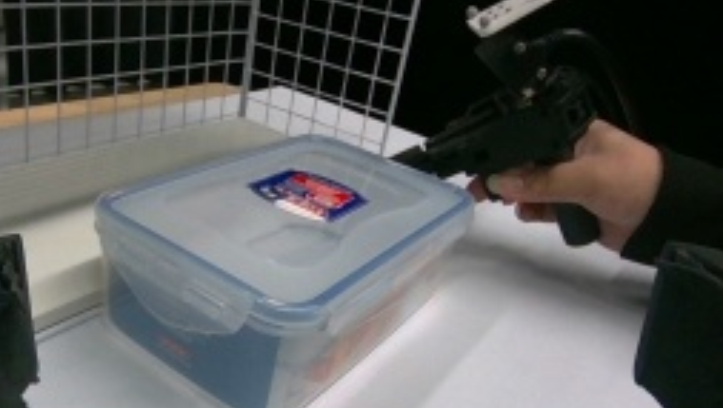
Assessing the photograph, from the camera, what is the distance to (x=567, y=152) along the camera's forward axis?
39.1 centimetres

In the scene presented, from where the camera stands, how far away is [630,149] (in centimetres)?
39.8

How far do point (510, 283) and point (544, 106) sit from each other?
12.4 cm

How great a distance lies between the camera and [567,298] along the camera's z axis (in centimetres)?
43.3

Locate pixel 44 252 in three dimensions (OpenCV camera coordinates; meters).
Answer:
(-0.171, 0.026, 0.314)

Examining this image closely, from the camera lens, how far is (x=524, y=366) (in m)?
0.346

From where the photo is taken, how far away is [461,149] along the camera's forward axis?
394 mm

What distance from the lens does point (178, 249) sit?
246 millimetres

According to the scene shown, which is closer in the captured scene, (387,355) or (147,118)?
(387,355)

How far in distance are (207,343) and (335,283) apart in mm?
59

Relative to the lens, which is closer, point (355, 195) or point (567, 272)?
point (355, 195)

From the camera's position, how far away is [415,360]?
32.8 centimetres

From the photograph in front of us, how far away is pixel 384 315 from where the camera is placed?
30.8cm

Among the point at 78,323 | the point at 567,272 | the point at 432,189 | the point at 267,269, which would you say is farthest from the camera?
the point at 567,272

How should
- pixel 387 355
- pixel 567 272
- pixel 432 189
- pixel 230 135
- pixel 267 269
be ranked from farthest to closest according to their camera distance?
pixel 230 135 → pixel 567 272 → pixel 432 189 → pixel 387 355 → pixel 267 269

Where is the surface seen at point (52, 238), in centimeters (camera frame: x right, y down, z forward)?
(-17.3, 1.9, 32.8)

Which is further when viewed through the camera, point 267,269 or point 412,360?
point 412,360

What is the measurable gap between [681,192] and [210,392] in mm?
299

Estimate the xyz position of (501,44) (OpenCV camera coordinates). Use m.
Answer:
(0.080, -0.093, 0.382)

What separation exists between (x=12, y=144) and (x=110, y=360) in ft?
0.898

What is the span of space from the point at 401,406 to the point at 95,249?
0.184 metres

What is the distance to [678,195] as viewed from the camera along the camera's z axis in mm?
394

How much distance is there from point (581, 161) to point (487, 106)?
0.067 metres
